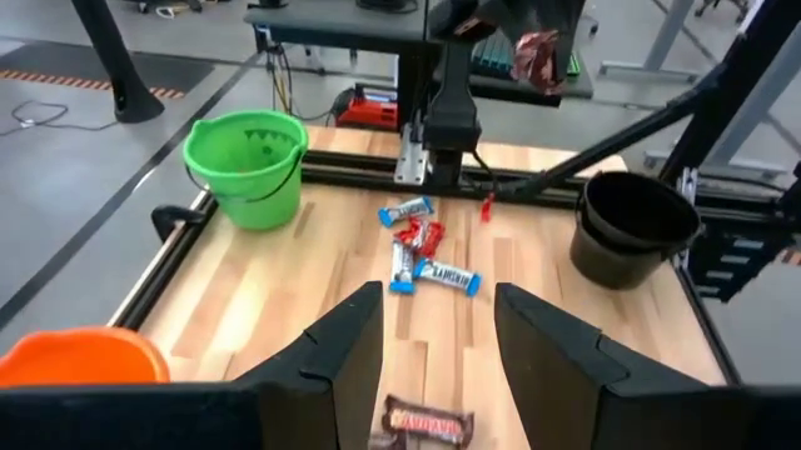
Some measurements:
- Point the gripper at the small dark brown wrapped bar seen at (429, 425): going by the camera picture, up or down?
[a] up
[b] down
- b
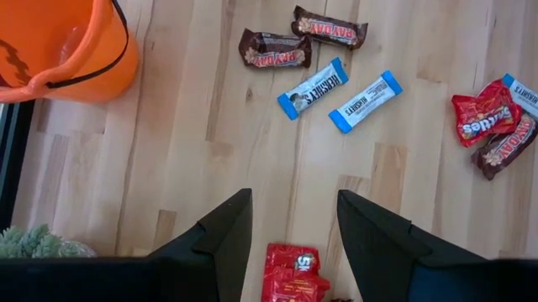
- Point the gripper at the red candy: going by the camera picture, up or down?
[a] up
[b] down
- b
